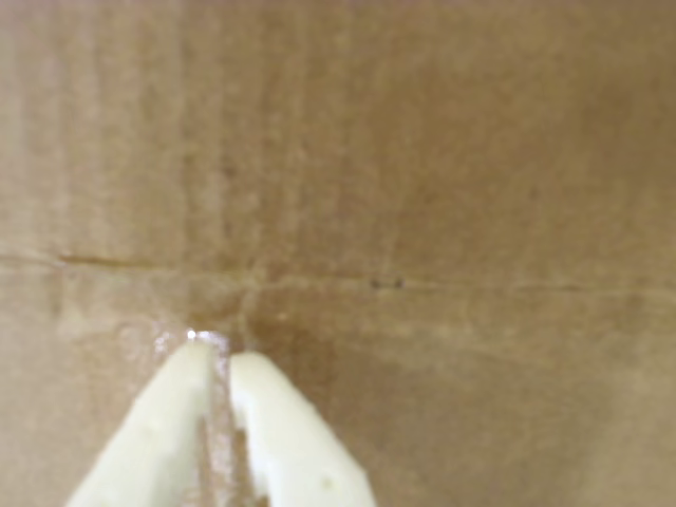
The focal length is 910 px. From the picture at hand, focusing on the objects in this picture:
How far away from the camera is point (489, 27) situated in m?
0.100

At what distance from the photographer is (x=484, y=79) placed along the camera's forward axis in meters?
0.101

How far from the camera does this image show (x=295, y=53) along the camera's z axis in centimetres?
10.1

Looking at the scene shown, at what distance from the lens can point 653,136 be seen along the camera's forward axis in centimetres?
10.3

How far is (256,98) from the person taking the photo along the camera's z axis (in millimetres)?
95

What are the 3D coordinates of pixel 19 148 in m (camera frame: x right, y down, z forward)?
(-0.036, -0.010, 0.103)

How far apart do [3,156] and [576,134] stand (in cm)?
6.4

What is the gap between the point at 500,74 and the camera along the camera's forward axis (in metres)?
0.101

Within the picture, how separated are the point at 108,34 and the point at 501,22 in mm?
43

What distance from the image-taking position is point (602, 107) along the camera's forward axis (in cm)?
10.3

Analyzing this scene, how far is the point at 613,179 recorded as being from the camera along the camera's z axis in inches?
3.97

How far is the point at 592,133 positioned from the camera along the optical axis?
4.01 inches

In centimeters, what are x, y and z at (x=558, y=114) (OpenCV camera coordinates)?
(2.4, -1.4, 10.1)

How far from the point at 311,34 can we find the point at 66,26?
0.087ft

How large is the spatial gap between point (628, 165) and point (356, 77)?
0.032 m

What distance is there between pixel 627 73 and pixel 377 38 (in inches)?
1.10

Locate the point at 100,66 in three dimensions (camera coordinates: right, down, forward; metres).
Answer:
(-0.026, -0.019, 0.100)
